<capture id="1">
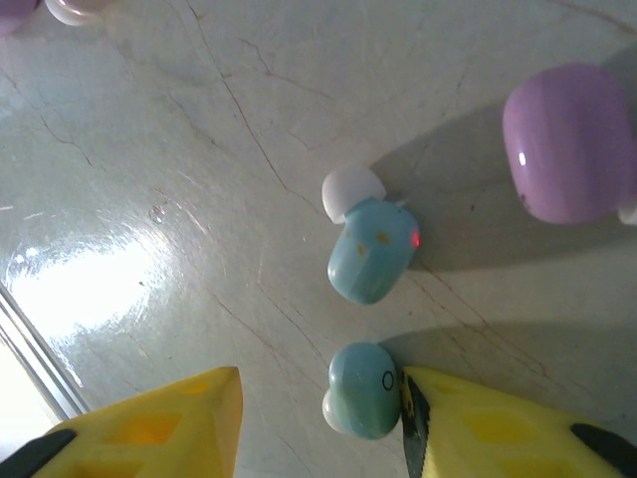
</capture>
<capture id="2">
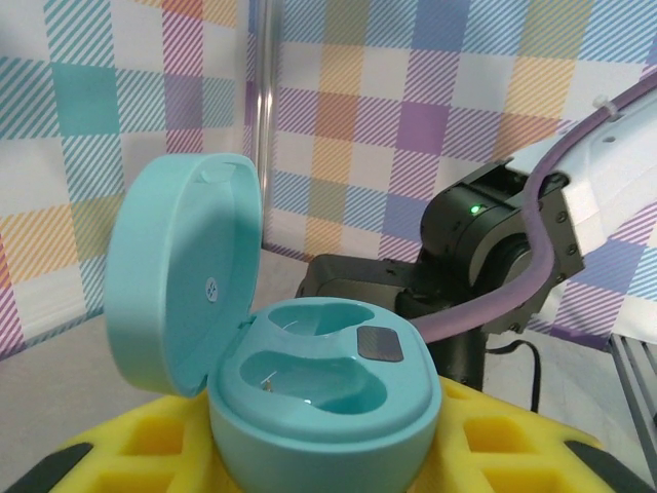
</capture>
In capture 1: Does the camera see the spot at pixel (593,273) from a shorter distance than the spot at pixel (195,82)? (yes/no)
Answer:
Yes.
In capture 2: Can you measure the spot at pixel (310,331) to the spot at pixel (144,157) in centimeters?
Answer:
62.9
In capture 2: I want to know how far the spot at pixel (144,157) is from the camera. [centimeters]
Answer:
63.5
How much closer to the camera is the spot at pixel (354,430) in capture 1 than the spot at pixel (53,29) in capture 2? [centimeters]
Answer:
38.4
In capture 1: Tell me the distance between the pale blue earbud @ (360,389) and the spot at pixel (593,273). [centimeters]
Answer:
5.0
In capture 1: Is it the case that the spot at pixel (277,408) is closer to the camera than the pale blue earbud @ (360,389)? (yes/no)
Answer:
No.
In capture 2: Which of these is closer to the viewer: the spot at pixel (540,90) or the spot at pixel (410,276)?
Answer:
spot at pixel (410,276)
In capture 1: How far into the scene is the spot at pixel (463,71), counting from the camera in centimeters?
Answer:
6.5
